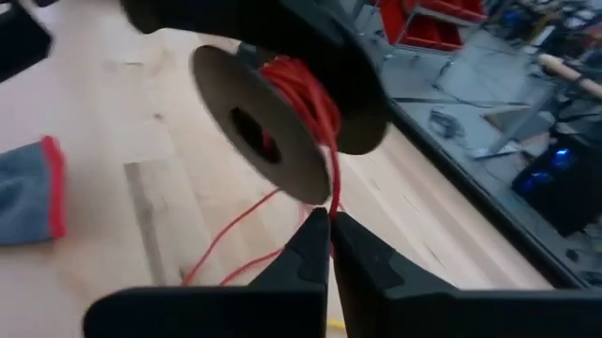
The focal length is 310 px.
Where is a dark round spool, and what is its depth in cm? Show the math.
Location: (249, 108)
Opposite edges: (197, 50), (326, 199)
Size in the image = sqrt((326 - 197)^2 + (199 - 50)^2) = 197 px
Actual size ≈ 6.6 cm
Distance from the camera = focal length * actual size / size in the image = 310 * 6.6 / 197 = 10.4 cm
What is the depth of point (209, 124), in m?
0.308
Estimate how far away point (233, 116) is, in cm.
11.2
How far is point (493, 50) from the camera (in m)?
4.899
